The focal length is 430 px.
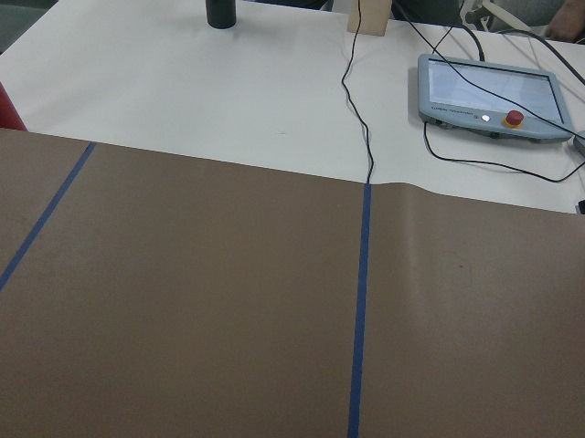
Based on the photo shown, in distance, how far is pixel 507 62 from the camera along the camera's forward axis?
0.99 m

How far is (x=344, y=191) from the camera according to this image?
579 millimetres

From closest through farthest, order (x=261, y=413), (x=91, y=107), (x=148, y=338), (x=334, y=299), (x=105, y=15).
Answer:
1. (x=261, y=413)
2. (x=148, y=338)
3. (x=334, y=299)
4. (x=91, y=107)
5. (x=105, y=15)

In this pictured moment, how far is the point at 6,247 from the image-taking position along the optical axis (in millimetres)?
496

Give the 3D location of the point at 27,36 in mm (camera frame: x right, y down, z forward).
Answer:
(-591, -412, 942)

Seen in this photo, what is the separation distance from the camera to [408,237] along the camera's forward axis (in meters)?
0.54

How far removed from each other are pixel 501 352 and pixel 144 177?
0.48 meters

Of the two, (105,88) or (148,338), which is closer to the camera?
(148,338)

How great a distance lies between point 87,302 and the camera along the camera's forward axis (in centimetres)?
46.1

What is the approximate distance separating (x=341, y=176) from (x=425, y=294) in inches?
12.01

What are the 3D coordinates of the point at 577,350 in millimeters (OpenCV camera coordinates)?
(309, 141, 459)

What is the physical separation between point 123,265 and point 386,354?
309 millimetres

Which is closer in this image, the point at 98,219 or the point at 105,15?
the point at 98,219

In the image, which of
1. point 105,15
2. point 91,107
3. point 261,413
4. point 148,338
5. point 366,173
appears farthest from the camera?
point 105,15

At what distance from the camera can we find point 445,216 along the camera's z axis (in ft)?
1.84

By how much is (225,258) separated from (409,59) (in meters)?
0.72

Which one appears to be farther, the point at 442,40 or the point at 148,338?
the point at 442,40

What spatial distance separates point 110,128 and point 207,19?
0.43m

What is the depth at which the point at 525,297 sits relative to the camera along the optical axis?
495 mm

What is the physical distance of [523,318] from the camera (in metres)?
0.48

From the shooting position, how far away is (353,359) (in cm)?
43.9

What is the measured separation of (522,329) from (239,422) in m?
0.32

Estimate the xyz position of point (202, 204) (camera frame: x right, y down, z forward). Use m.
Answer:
(-0.117, -0.022, 0.551)
